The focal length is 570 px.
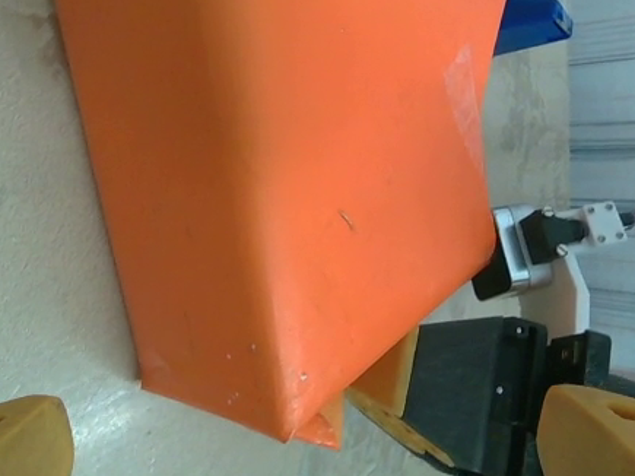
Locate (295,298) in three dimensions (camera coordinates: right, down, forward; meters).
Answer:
(-0.006, 0.016, 0.154)

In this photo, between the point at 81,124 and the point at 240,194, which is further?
the point at 81,124

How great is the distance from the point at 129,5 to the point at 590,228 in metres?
0.219

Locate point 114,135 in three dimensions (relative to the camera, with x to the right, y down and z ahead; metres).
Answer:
(-0.059, -0.030, 0.163)

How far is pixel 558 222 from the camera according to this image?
0.263 meters

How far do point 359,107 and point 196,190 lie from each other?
0.178ft

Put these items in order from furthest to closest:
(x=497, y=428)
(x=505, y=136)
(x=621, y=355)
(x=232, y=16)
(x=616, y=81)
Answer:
(x=621, y=355) → (x=616, y=81) → (x=505, y=136) → (x=497, y=428) → (x=232, y=16)

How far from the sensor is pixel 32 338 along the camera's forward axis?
0.557 ft

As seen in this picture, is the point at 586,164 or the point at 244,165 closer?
the point at 244,165

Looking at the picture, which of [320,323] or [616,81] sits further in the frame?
[616,81]

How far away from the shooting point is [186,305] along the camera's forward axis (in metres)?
0.167

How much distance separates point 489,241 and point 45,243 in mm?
181

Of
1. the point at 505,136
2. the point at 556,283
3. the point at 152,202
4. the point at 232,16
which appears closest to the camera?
the point at 232,16

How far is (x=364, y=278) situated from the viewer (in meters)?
0.177

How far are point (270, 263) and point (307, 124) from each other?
0.038 metres

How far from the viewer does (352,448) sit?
0.321 meters

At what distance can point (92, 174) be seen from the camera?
0.181 m

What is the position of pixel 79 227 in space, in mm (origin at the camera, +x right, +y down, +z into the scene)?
(-76, -4, 179)

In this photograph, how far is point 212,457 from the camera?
0.771 feet

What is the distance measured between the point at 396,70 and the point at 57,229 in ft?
0.385

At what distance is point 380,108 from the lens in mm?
175

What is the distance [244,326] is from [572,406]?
8.9 centimetres

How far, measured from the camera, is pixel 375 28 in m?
0.167
